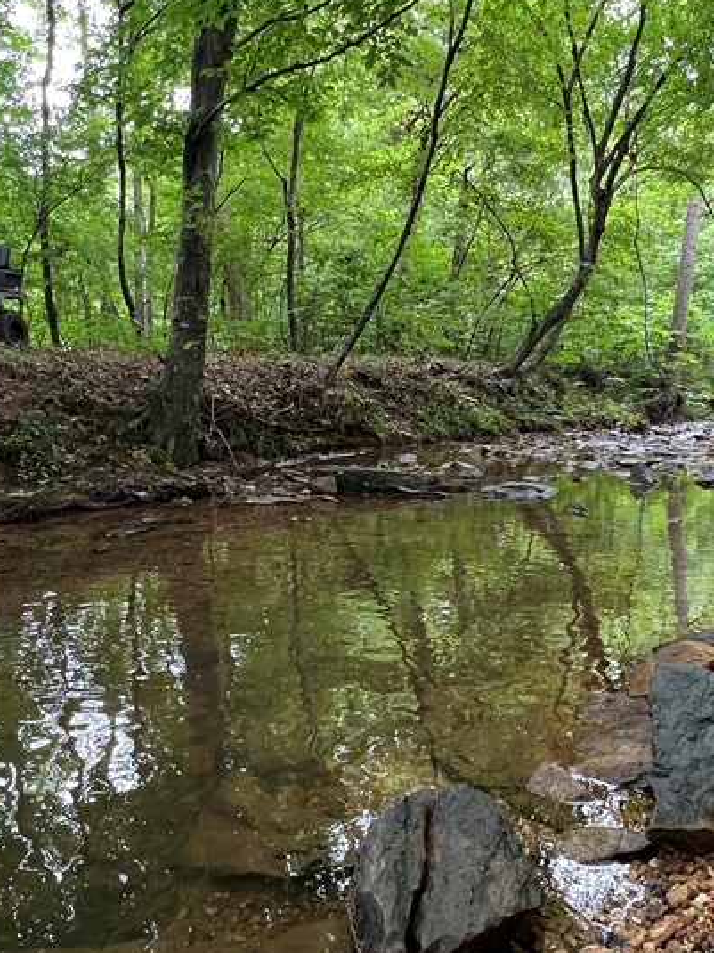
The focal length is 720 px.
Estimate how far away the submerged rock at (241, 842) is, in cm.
257.4
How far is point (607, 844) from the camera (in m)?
2.570
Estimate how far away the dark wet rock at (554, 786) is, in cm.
294.6
